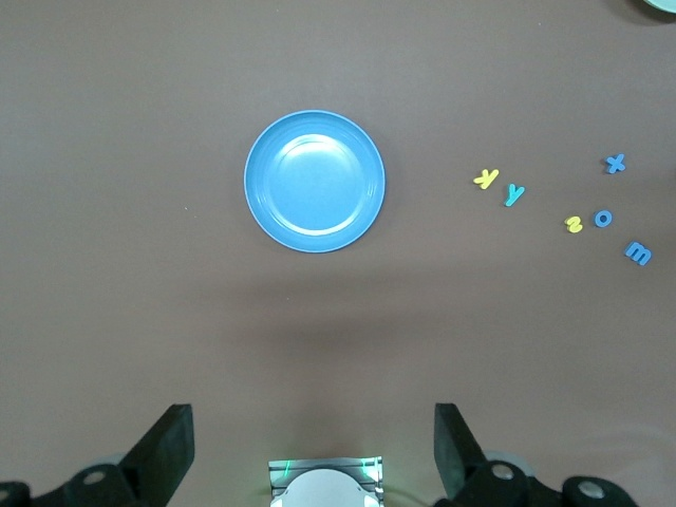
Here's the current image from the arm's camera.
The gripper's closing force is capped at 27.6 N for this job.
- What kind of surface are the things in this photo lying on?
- They are lying on a plain, smooth greyish-brown surface.
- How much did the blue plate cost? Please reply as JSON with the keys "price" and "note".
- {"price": null, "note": "The photo can't tell what the plate cost."}
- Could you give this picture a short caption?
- A blue plate and a scattering of small colourful letter shapes, seen from above.
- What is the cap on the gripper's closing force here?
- The closing force is capped at 27.6 N.
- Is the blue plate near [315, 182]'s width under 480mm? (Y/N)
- Y
